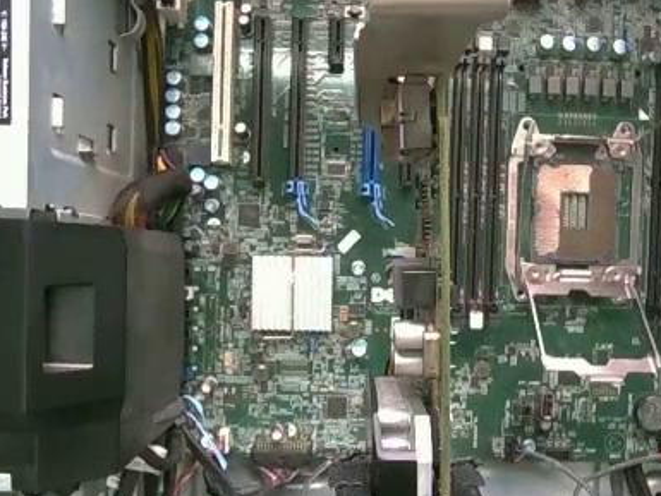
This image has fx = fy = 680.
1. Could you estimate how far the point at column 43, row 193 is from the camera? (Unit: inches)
9.9 in
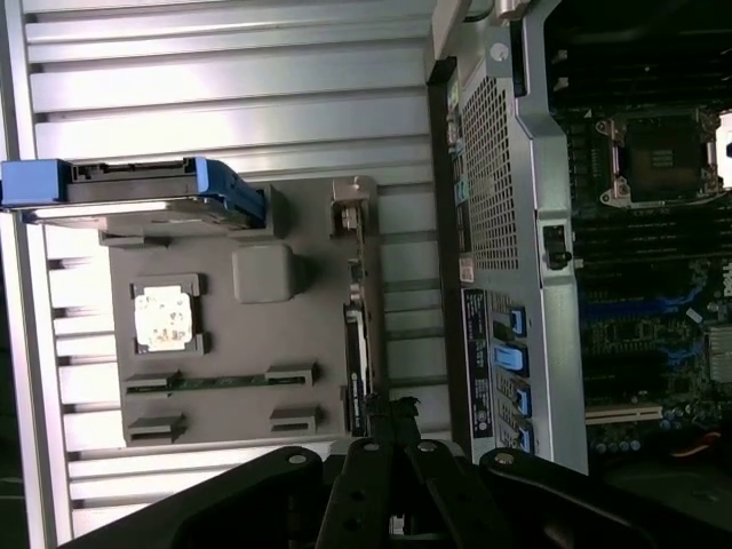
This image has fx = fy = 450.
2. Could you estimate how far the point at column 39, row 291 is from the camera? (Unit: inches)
14.4 in
